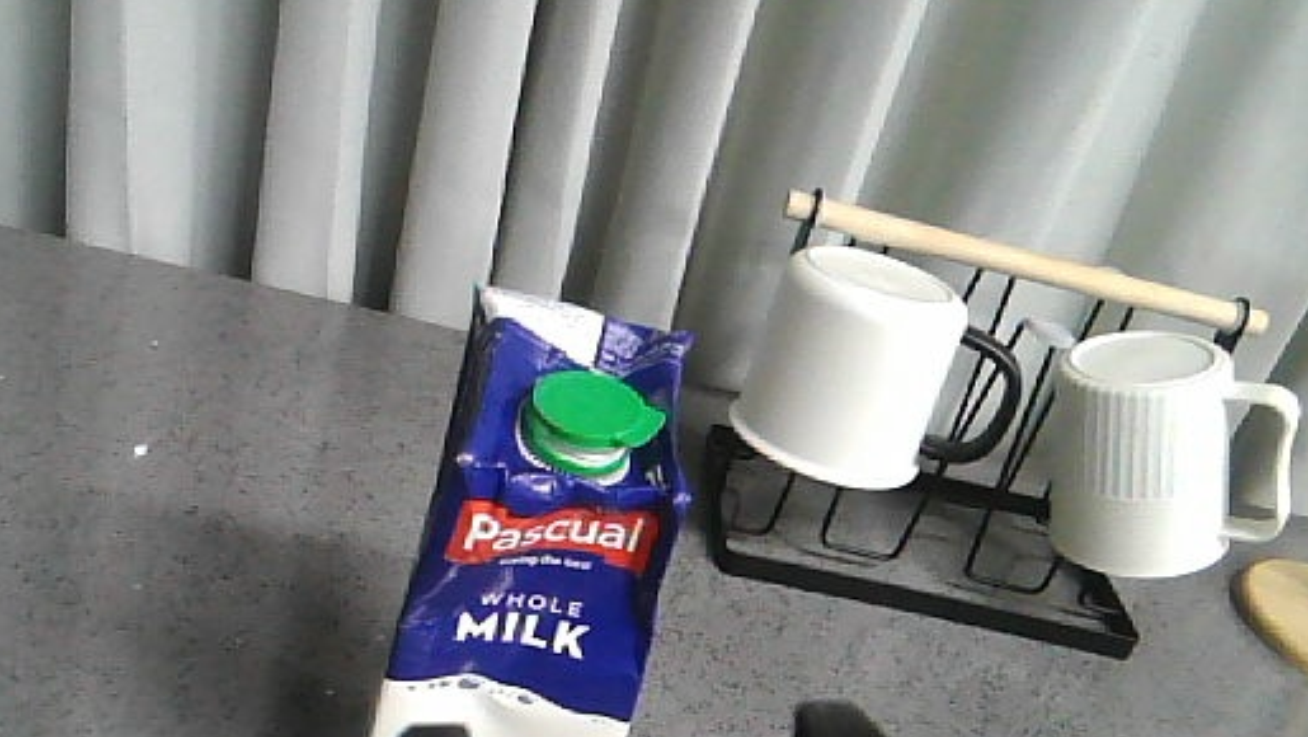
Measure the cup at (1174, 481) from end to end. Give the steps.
True size ≈ 11.4 cm
Edge pixels: (1174, 334), (1174, 575)
Size in the image = 575 - 334 = 241 px
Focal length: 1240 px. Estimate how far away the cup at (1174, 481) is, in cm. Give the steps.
Depth = focal length * true size / size in the image = 1240 * 11.4 / 241 = 58.7 cm
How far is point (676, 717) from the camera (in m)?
0.524
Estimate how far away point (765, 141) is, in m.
0.743
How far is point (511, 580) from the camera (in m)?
0.336
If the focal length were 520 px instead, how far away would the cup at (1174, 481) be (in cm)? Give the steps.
Depth = focal length * true size / size in the image = 520 * 11.4 / 241 = 24.6 cm
